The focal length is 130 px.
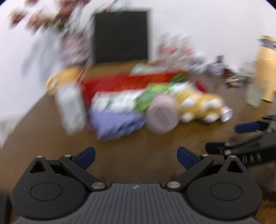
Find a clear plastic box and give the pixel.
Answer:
(71, 107)

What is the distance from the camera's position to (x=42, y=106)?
0.34 meters

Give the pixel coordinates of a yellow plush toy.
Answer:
[200,105]

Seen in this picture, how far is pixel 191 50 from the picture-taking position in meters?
0.62

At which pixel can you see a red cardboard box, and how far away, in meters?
(124,83), 0.326 meters

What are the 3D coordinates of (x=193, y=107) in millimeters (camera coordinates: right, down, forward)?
(107, -17, 230)

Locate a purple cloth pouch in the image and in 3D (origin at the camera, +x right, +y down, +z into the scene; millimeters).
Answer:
[117,124], at (-33, 13, 215)

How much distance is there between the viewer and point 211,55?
709 mm

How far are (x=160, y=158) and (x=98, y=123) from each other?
0.405 feet

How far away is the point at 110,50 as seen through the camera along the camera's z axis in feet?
1.63

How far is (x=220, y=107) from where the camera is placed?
8.31 inches

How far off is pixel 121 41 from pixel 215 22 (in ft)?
2.23

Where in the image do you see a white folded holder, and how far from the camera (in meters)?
(114,101), 0.268 meters

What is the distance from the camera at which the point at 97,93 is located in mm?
320

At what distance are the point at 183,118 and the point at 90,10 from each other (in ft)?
2.16

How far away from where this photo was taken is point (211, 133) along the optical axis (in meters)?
0.22

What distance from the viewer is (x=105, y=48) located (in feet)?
1.61

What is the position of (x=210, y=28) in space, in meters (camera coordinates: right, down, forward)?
(0.483, -0.581, 0.593)

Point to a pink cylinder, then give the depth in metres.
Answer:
(162, 119), 0.216 metres

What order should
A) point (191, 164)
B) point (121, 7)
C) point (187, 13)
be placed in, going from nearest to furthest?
point (191, 164), point (121, 7), point (187, 13)

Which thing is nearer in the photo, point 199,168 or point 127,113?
point 199,168

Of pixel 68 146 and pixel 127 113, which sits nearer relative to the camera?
pixel 68 146

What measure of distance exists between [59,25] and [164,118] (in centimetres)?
56.3
